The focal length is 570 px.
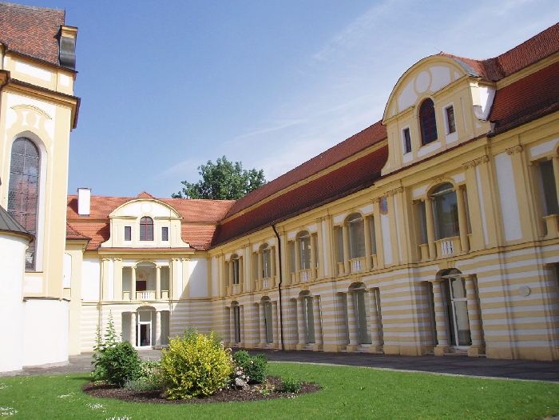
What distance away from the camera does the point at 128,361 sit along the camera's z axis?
15.9 metres

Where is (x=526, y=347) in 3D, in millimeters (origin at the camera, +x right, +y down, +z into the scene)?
(8886, 4938, 20406)

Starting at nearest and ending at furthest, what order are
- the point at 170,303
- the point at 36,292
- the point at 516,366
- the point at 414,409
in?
the point at 414,409, the point at 516,366, the point at 36,292, the point at 170,303

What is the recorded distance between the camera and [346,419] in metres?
9.79

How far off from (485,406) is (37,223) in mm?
23330

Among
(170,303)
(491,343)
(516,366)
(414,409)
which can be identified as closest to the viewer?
(414,409)

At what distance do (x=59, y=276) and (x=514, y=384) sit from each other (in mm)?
21558

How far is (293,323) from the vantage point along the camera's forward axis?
36062 mm

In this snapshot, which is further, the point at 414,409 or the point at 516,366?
the point at 516,366

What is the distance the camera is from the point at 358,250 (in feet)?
101

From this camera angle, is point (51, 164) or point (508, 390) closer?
point (508, 390)

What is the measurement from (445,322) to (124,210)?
30.2 metres

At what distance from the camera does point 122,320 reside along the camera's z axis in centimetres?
4541

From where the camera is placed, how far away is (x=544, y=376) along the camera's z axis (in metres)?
15.0

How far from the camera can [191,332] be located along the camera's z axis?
48.5 ft

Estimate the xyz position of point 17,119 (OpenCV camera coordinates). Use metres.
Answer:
(-12.66, -4.37, 27.47)

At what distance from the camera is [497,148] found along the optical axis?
878 inches

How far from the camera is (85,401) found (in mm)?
13031

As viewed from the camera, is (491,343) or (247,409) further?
(491,343)

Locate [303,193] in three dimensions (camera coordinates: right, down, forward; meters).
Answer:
(1.52, -1.08, 36.59)

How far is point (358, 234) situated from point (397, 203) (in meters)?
4.14

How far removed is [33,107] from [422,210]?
19551 mm

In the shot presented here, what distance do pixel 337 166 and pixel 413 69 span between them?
28.0 ft
